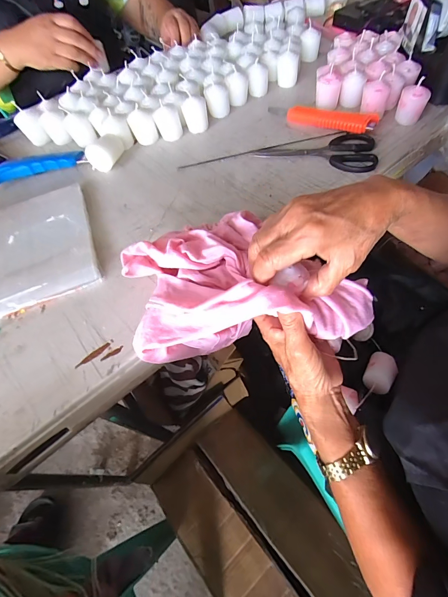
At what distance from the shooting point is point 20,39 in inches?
21.78

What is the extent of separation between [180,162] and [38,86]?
1.753 ft

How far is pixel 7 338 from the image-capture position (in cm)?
35.1

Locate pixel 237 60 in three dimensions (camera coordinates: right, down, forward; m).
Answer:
(0.027, -0.429, 0.535)

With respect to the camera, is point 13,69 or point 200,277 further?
point 13,69

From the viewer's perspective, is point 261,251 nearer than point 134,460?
Yes

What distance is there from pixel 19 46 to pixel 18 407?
0.621m

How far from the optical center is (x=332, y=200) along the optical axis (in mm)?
236

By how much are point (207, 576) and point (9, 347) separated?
604 mm

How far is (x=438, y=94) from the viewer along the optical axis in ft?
1.442

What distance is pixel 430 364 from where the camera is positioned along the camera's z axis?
24.9 cm

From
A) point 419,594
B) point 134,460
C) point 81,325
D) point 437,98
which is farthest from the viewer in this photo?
point 134,460

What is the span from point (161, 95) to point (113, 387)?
450 mm

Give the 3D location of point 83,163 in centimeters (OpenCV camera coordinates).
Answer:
(-21.1, -20.9, 48.8)

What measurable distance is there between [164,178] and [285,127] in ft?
0.670

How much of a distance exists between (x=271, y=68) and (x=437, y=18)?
0.845ft

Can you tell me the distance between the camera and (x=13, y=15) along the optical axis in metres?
0.674

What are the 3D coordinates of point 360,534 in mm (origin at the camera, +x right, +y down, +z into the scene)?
(116, 196, 264)

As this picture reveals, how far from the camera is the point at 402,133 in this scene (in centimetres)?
43.0

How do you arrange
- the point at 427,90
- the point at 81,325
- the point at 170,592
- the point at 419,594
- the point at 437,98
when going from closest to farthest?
the point at 419,594 → the point at 81,325 → the point at 427,90 → the point at 437,98 → the point at 170,592

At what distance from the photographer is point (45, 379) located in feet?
1.052

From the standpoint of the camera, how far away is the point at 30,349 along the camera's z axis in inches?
13.38

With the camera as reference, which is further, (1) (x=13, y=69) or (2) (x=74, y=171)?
(1) (x=13, y=69)
